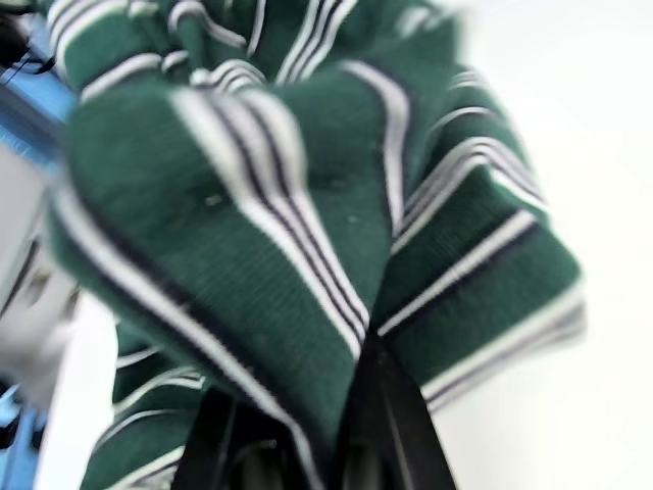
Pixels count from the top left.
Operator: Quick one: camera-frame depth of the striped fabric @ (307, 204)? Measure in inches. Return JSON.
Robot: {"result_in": 2.5}
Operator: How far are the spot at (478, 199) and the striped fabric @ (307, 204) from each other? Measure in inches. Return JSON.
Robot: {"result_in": 1.7}
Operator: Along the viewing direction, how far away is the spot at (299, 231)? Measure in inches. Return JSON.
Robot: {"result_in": 2.4}
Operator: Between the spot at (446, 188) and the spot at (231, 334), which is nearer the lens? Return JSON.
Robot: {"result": "spot at (231, 334)"}
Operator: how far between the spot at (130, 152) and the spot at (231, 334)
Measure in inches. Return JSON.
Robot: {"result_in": 1.5}
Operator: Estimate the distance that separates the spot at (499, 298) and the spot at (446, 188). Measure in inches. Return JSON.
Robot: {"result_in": 1.2}
